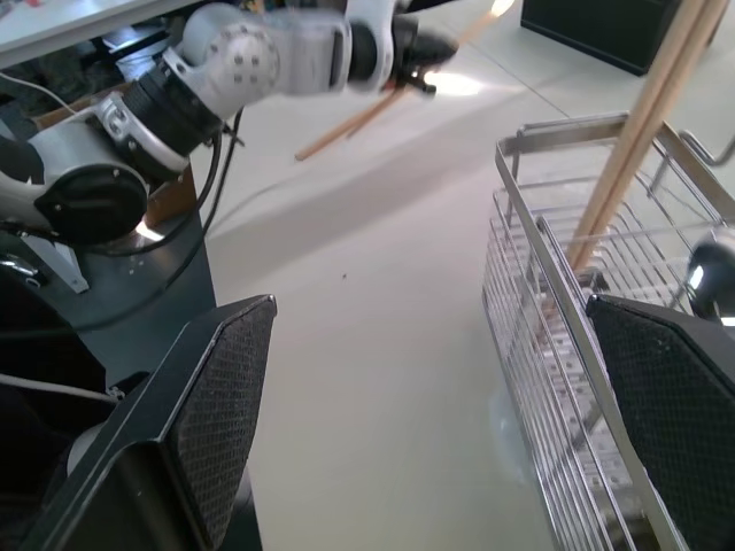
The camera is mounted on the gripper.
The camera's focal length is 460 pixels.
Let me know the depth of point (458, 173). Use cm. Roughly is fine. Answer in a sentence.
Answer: Its depth is about 45 cm.
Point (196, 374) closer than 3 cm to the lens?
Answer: No
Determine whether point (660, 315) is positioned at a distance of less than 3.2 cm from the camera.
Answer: No
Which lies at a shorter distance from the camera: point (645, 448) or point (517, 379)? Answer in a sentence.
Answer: Point (645, 448) is in front.
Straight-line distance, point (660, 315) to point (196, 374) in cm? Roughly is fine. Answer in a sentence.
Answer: It's about 8 cm.
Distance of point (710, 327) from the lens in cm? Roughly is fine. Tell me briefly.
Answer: Maybe 7 cm.
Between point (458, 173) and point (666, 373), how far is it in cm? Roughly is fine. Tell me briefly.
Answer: Around 40 cm.
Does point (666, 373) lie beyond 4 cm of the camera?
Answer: Yes
